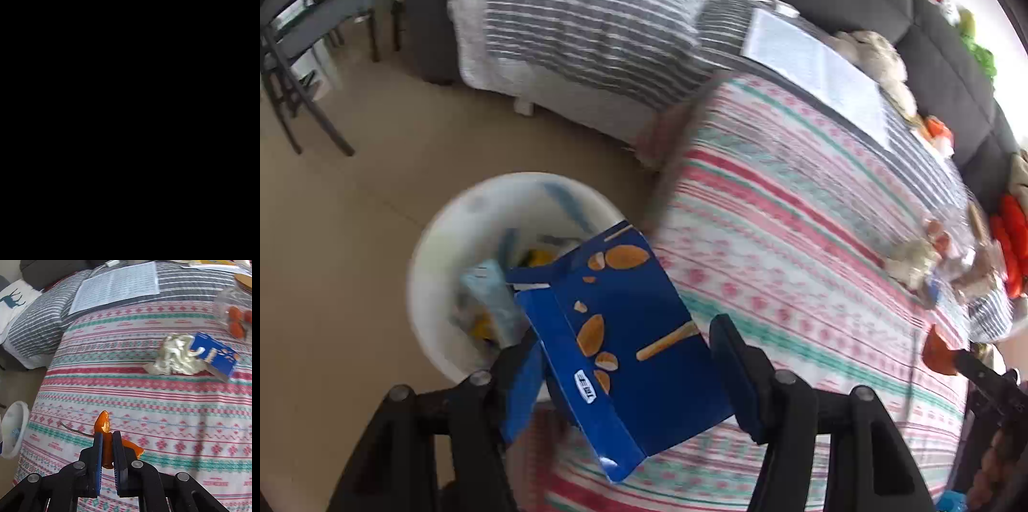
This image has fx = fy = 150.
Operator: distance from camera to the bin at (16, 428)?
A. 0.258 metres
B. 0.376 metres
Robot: B
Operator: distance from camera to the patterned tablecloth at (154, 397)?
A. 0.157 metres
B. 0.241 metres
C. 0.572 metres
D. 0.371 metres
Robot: B
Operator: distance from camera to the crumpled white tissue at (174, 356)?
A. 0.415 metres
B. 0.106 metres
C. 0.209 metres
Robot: C
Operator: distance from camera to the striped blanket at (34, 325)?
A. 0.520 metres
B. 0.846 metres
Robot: A
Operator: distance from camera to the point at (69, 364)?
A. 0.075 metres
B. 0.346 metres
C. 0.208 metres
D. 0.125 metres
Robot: B
